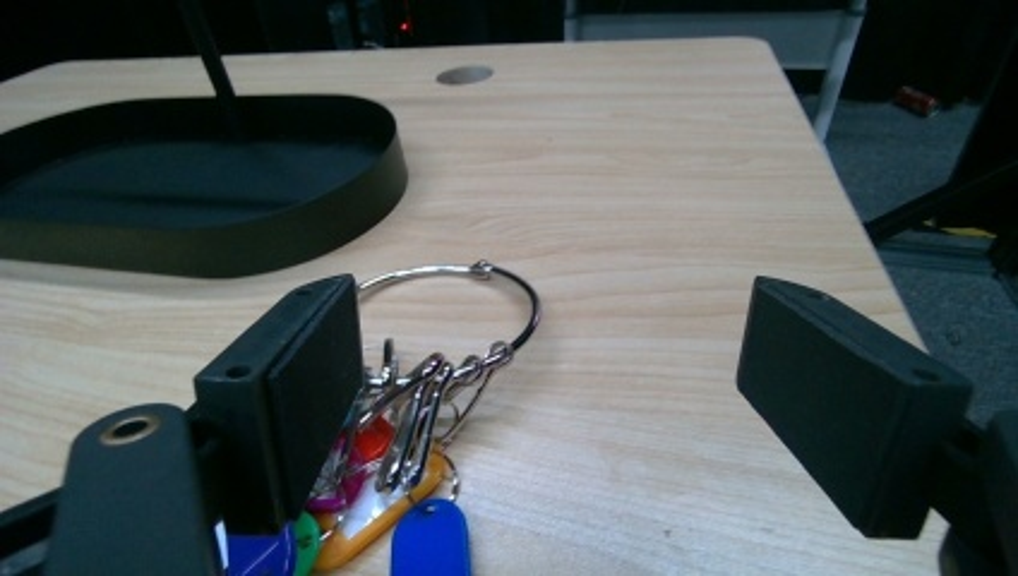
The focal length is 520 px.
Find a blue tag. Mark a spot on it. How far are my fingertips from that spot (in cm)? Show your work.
Where the fingertips would meet: pixel (549, 318), depth: about 11.2 cm
Blue tag: pixel (428, 538), depth: about 13.9 cm
Forward = object depth - fingertip depth = 13.9 - 11.2 = 2.7 cm
Right of the fingertips: about -3.0 cm
Down from the fingertips: about 6.1 cm
Distance = sqrt(forward^2 + right^2 + down^2) = sqrt(2.7^2 + (-3.0)^2 + 6.1^2) = 7.3 cm
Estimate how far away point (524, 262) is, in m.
0.237
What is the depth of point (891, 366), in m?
0.066
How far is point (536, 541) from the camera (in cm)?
14.1
